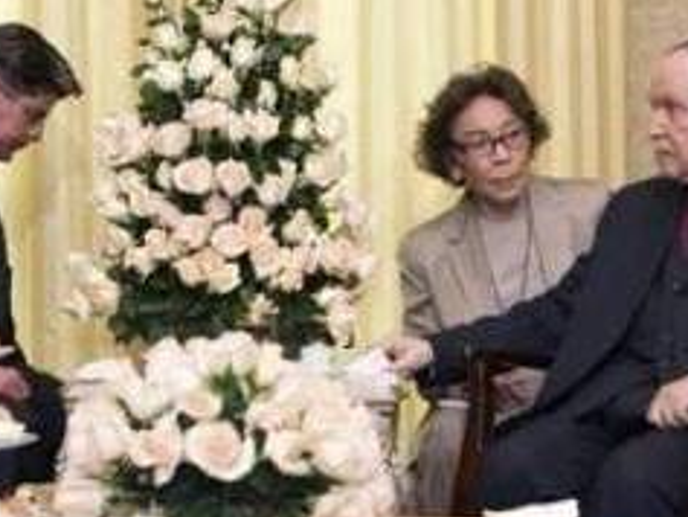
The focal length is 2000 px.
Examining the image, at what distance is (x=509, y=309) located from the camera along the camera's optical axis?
448 centimetres

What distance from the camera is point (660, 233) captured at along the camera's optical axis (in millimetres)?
4211

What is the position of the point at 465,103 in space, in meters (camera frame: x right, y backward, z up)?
(0.28, -4.74, 0.36)

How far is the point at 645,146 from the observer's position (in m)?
5.57

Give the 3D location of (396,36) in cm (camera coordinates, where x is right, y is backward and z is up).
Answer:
(14, -549, 60)

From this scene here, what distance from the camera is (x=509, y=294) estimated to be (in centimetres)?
476

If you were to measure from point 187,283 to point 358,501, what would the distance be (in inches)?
62.0

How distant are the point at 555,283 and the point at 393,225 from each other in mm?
864

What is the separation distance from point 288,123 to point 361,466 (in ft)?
5.62

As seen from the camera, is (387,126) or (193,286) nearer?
(193,286)

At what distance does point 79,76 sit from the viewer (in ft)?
18.0

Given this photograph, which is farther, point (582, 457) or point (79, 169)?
point (79, 169)

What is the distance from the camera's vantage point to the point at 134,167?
14.0 ft

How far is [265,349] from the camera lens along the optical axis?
2.79 meters

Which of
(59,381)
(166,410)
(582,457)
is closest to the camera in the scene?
(166,410)

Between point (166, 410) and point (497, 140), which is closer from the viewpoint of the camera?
point (166, 410)

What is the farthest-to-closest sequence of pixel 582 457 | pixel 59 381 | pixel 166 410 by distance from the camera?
1. pixel 59 381
2. pixel 582 457
3. pixel 166 410

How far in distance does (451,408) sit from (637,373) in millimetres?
583

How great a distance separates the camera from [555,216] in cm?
481

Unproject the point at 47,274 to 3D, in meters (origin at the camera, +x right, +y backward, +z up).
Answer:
(-0.81, -5.44, -0.04)

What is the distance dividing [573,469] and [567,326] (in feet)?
1.26

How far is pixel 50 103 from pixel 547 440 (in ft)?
5.03

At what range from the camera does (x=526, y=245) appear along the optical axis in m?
4.80
